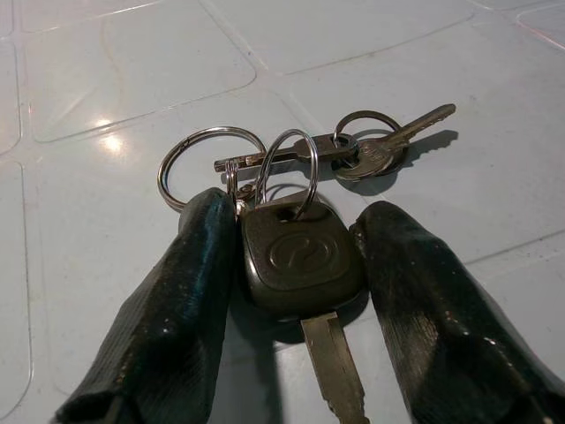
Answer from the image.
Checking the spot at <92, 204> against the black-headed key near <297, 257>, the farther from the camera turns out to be the spot at <92, 204>.
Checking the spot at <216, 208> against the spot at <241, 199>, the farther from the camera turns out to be the spot at <241, 199>.
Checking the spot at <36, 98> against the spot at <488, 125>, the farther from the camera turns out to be the spot at <36, 98>.
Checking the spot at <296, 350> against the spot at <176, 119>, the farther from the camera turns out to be the spot at <176, 119>.
